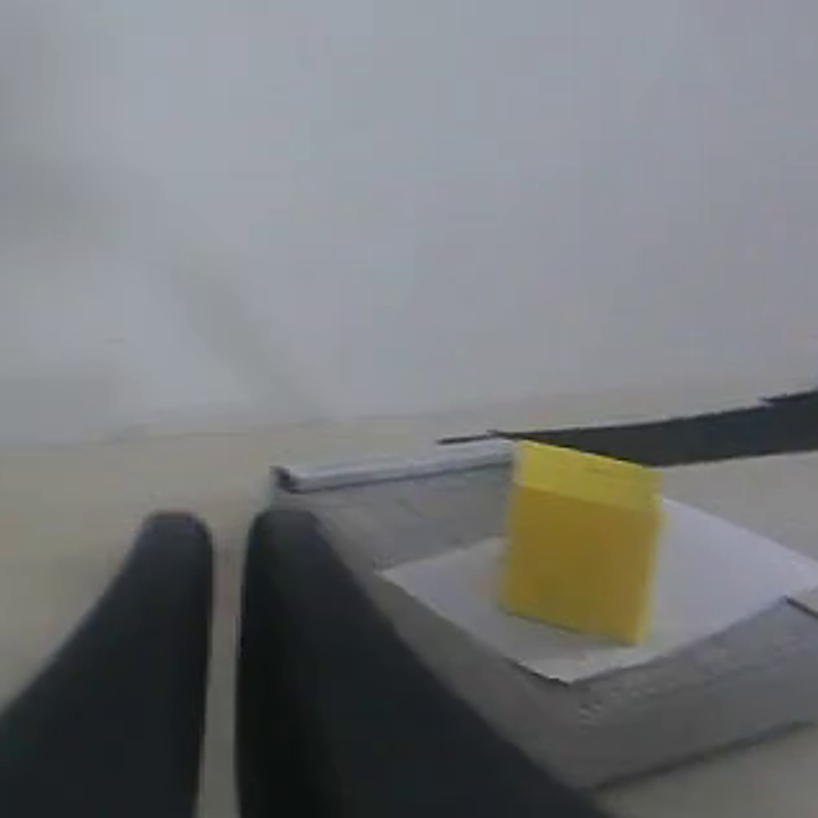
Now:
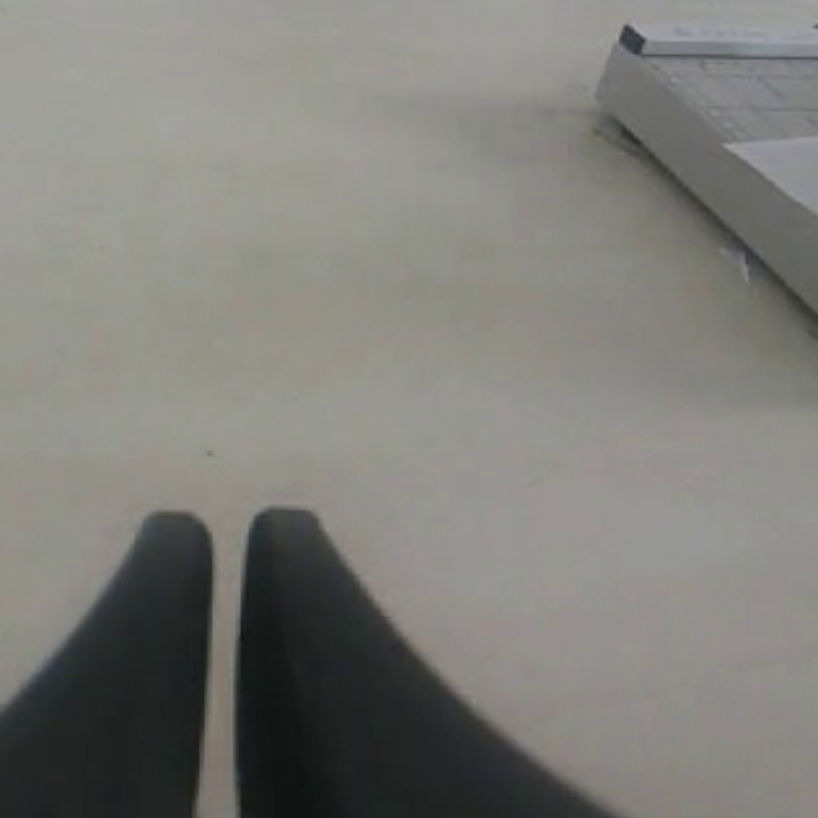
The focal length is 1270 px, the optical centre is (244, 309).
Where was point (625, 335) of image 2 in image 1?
hidden
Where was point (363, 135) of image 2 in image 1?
[48, 613]
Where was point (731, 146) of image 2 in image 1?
[383, 572]
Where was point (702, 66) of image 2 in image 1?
[351, 496]
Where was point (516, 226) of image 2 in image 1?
hidden
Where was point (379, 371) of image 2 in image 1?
out of view
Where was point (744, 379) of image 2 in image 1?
hidden
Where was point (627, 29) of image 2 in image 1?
[279, 470]
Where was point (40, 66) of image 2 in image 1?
out of view
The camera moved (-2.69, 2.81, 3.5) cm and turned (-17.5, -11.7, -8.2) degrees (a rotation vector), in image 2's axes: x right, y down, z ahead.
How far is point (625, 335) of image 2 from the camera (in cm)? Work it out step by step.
Match in image 1: hidden, so can't triangulate
Estimated depth ~ 47.5 cm
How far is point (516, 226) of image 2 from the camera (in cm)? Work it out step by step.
Match in image 1: hidden, so can't triangulate
Estimated depth ~ 52.8 cm
